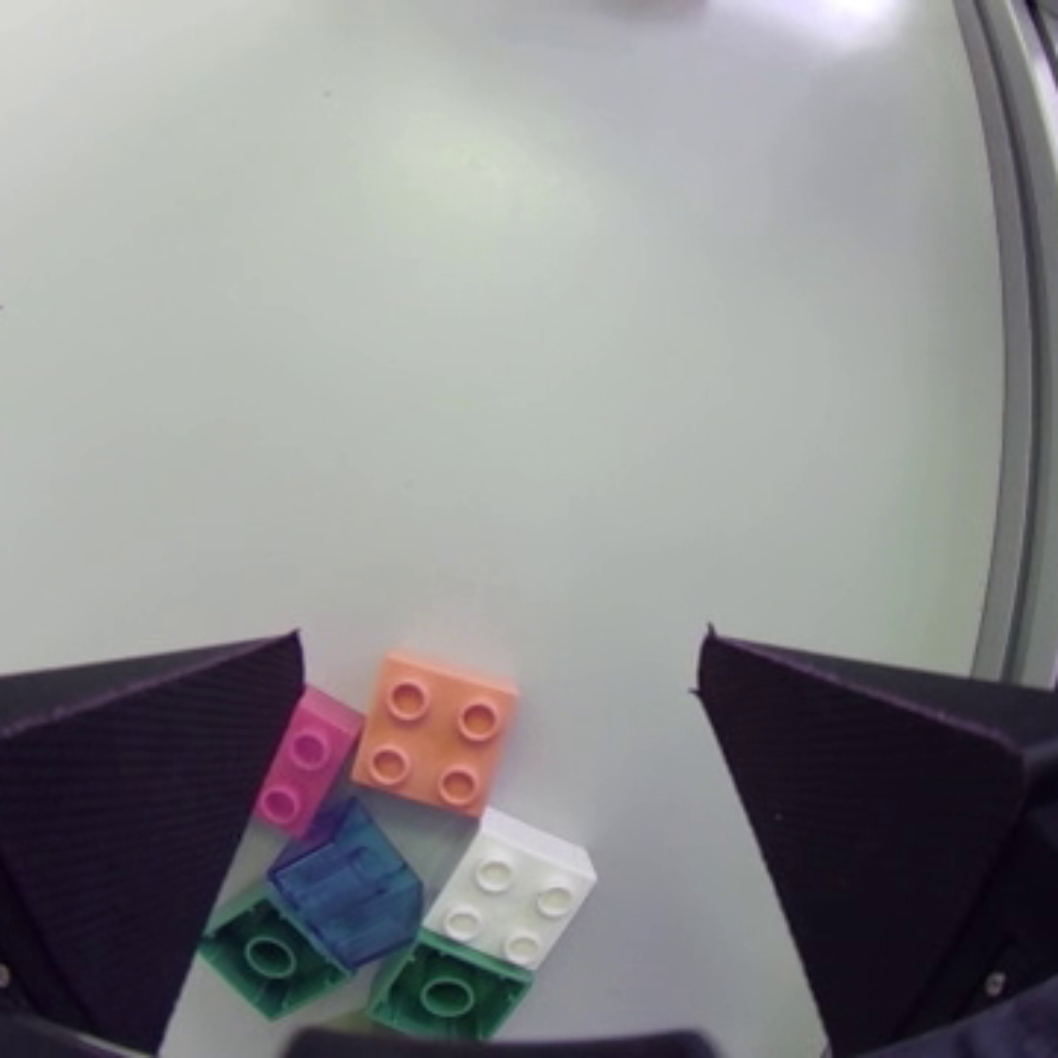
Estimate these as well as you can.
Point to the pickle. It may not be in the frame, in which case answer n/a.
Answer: n/a
